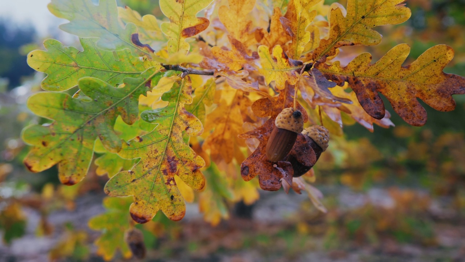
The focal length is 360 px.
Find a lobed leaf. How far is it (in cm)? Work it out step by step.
Pixel: (162, 159)
Endpoints: (141, 222), (188, 78)
Size in pixels = sqrt((188 - 141)^2 + (222 - 78)^2) = 151 px
Real size ≈ 8.8 cm
Distance from the camera = focal length * real size / size in pixels = 360 * 8.8 / 151 = 21.0 cm
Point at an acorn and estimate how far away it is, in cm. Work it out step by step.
Pixel: (284, 134)
Endpoints: (271, 161), (295, 110)
Size in pixels = sqrt((295 - 271)^2 + (161 - 110)^2) = 56 px
Real size ≈ 3.2 cm
Distance from the camera = focal length * real size / size in pixels = 360 * 3.2 / 56 = 20.6 cm
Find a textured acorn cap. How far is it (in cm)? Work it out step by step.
Pixel: (290, 120)
Endpoints: (276, 116), (303, 124)
Size in pixels = sqrt((303 - 276)^2 + (124 - 116)^2) = 28 px
Real size ≈ 1.6 cm
Distance from the camera = focal length * real size / size in pixels = 360 * 1.6 / 28 = 20.6 cm
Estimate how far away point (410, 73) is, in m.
0.205
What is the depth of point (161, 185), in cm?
20.9
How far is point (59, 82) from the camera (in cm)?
21.5
